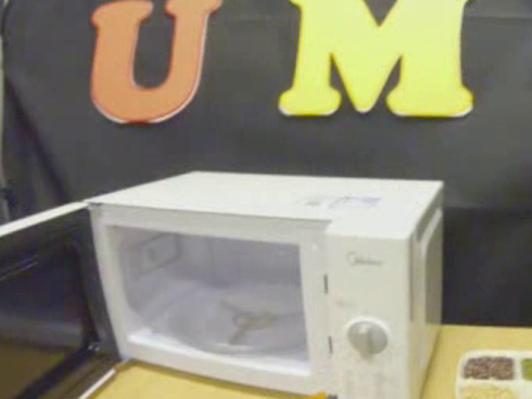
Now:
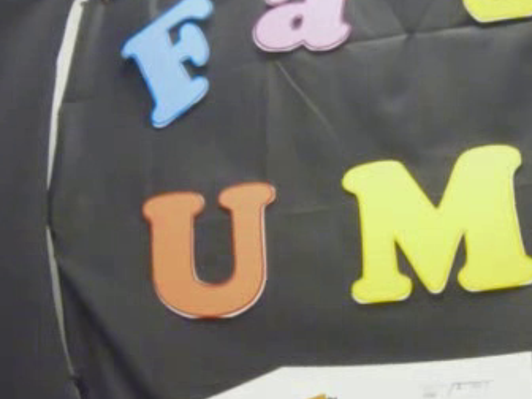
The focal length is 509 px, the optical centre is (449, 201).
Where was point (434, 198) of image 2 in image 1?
[378, 17]
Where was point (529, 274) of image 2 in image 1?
[461, 106]
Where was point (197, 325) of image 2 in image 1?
[125, 129]
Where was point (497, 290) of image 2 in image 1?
[425, 117]
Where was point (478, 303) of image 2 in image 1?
[404, 128]
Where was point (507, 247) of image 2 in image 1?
[443, 76]
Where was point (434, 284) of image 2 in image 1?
[362, 102]
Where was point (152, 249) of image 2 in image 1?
[95, 54]
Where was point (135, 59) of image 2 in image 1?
out of view
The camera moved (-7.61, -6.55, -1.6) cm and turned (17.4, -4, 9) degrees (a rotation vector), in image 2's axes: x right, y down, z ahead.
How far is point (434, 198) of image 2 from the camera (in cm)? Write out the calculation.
Match in image 1: (378, 17)
Lens distortion: too large to triangulate
Depth by eye ~ 98.9 cm
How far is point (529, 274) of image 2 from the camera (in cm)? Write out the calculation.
Match in image 1: (461, 106)
Lens distortion: too large to triangulate
Depth by eye ~ 92.2 cm
